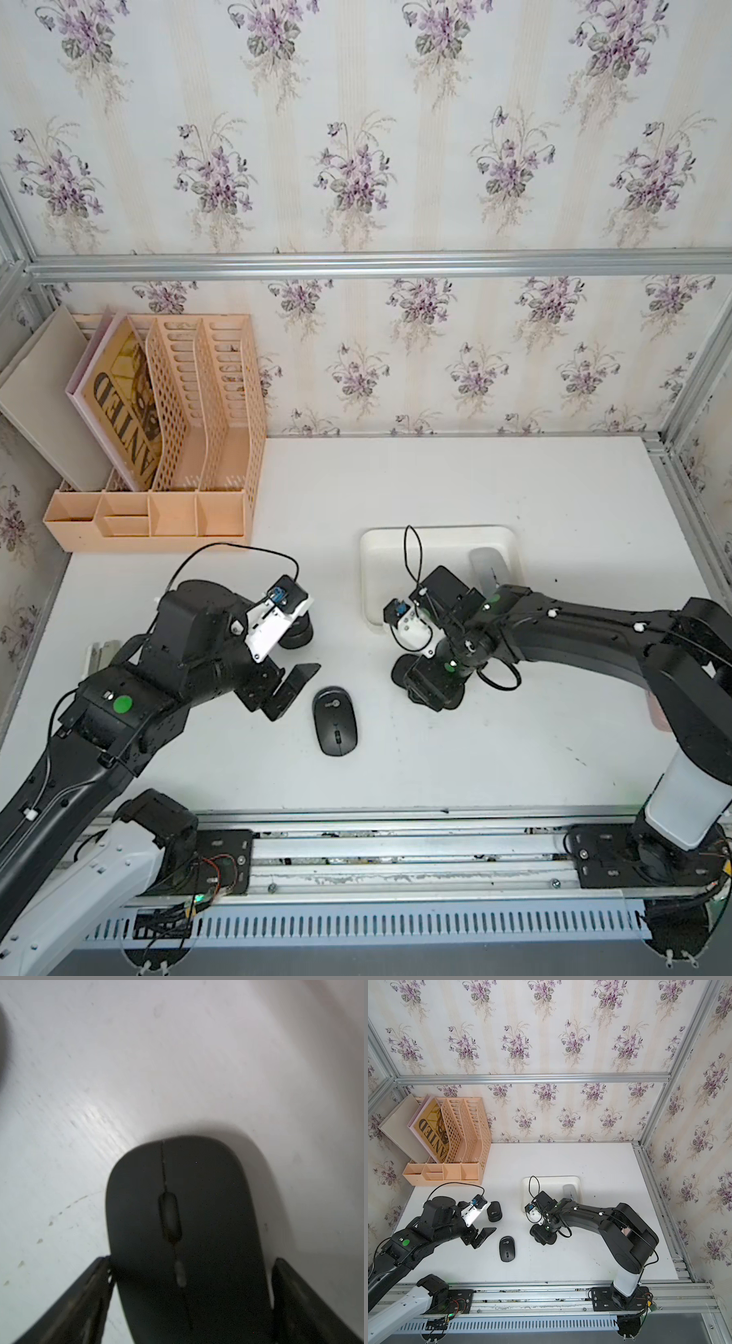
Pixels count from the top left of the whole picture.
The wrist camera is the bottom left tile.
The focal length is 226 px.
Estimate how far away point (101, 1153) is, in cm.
10.1
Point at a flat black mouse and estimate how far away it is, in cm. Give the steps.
Position in the image: (185, 1220)
Edges: (109, 1258), (259, 1234)
Size in pixels = sqrt((259 - 109)**2 + (1258 - 1234)**2) = 152 px
Actual size ~ 5.9 cm
Distance = focal length * actual size / size in pixels = 226 * 5.9 / 152 = 8.8 cm
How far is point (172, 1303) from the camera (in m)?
0.086
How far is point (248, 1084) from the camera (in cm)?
8.8
